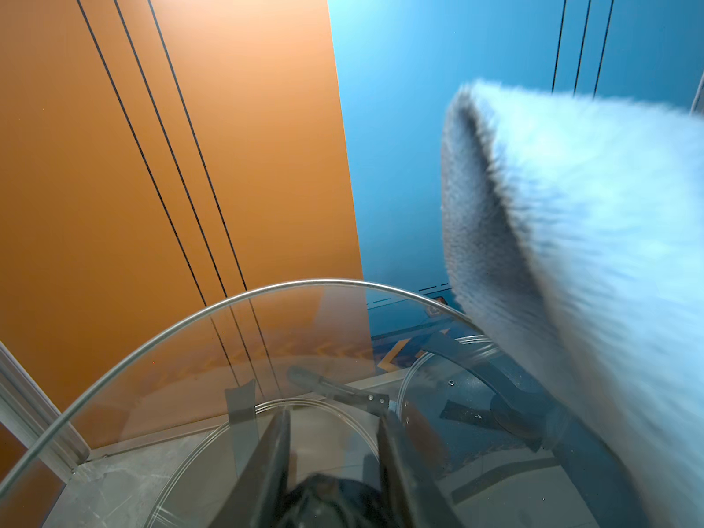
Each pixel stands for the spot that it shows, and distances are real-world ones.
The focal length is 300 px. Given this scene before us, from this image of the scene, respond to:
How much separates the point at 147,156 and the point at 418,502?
468mm

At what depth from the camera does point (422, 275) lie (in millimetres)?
557

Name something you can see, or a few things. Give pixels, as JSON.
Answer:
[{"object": "fluffy cloth", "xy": [608, 252]}]

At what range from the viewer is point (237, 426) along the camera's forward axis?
0.13 m

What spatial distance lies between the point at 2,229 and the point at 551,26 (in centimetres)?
80.9

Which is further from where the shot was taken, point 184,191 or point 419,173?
point 419,173

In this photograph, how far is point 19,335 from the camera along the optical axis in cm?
44.9

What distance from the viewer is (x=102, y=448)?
12.2 cm

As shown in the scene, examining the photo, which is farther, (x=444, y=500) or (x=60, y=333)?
(x=60, y=333)

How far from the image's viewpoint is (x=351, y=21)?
1.217 feet

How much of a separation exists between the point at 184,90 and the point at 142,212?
0.558 feet

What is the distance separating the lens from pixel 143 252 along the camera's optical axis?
0.43 meters

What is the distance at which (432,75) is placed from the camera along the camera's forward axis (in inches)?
16.44

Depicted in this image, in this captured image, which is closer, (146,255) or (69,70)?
(69,70)

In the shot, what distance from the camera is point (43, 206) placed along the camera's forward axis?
38.0cm

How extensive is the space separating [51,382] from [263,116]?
0.57 meters

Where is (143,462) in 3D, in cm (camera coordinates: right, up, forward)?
(-8.9, -7.9, 12.2)

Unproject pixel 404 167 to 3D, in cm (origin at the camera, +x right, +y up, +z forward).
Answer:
(8.1, 14.2, 46.5)
